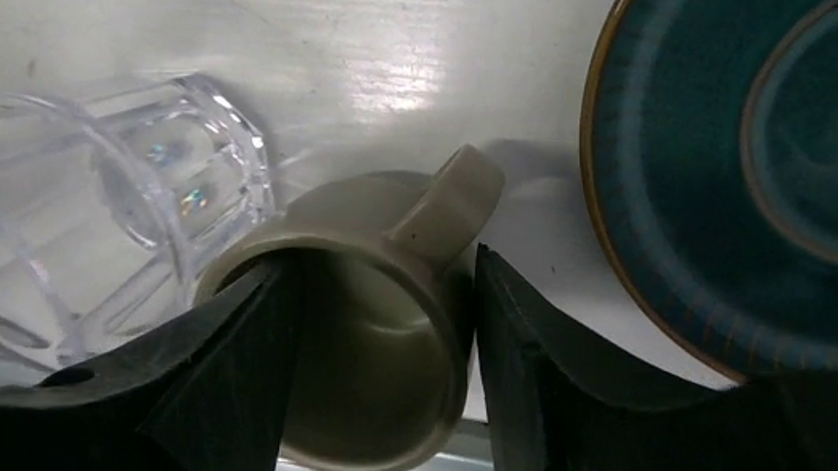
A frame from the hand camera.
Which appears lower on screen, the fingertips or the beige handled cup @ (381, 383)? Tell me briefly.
In the image, the beige handled cup @ (381, 383) appears lower than the fingertips.
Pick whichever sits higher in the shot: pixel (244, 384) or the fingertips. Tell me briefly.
In the shot, the fingertips appear higher than pixel (244, 384).
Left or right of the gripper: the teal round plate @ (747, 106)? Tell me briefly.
Right for the teal round plate @ (747, 106).
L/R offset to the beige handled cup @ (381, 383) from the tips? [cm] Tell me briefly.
Close to 0.2cm to the left.
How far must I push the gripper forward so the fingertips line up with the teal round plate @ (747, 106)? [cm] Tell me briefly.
Approx. 2.4cm.
